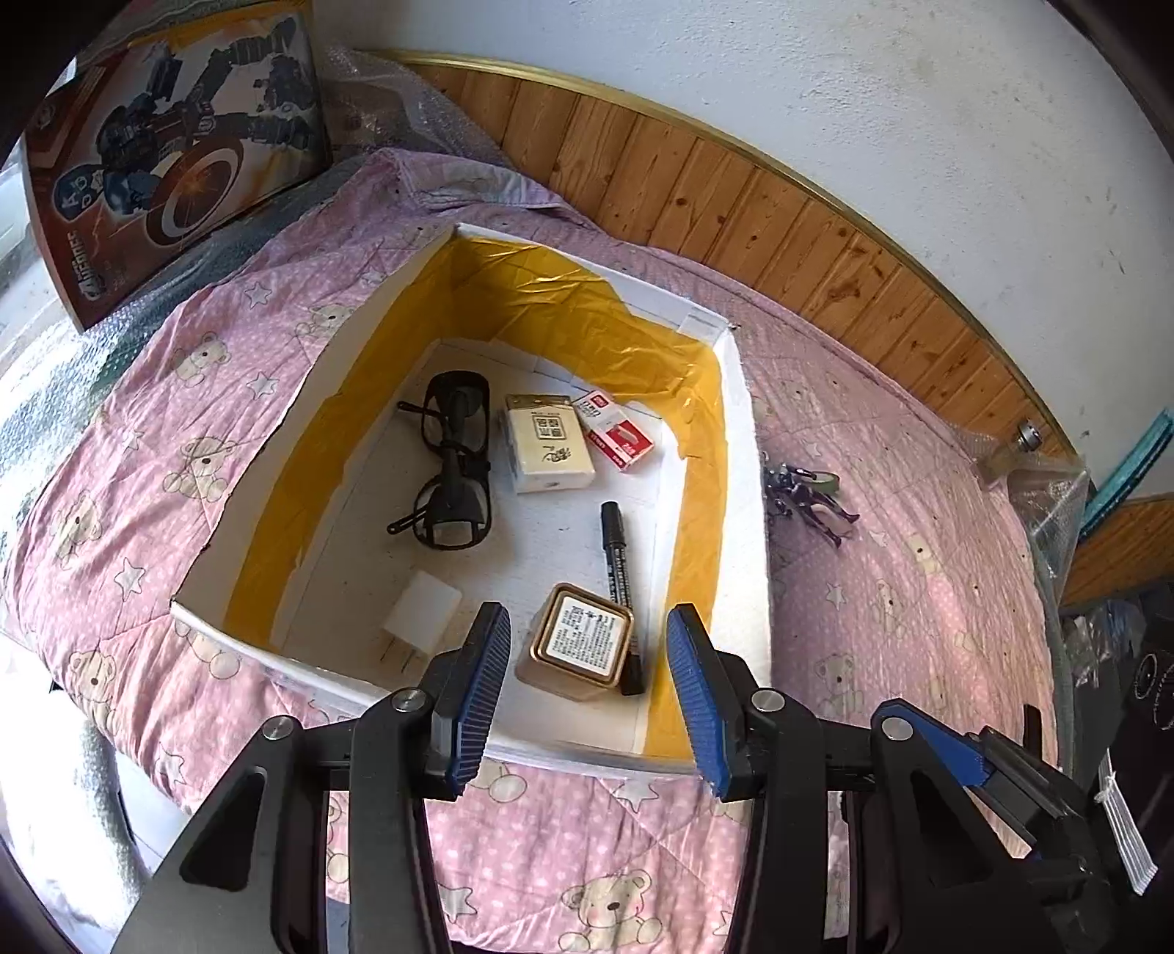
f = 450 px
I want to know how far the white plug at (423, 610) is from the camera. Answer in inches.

Close to 9.0 inches.

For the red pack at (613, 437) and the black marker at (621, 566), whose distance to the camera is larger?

The red pack is further.

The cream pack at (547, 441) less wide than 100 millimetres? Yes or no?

Yes

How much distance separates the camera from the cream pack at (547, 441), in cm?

The camera is 31.4 centimetres from the cream pack at (547, 441).

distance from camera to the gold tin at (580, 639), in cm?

Roughly 22.0 centimetres from the viewpoint.

